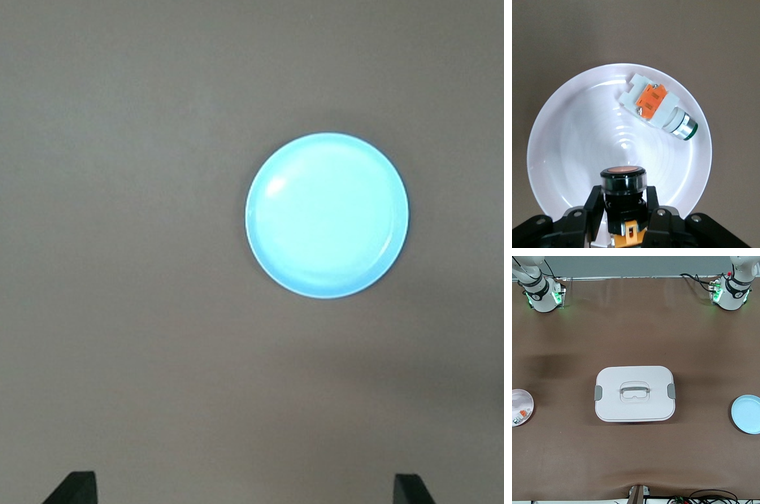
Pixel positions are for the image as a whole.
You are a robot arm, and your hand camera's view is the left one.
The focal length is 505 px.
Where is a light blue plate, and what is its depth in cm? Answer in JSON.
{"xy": [328, 213], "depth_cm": 58.7}
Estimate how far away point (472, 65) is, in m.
0.555
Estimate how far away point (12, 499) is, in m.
0.688
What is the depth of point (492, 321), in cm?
60.7
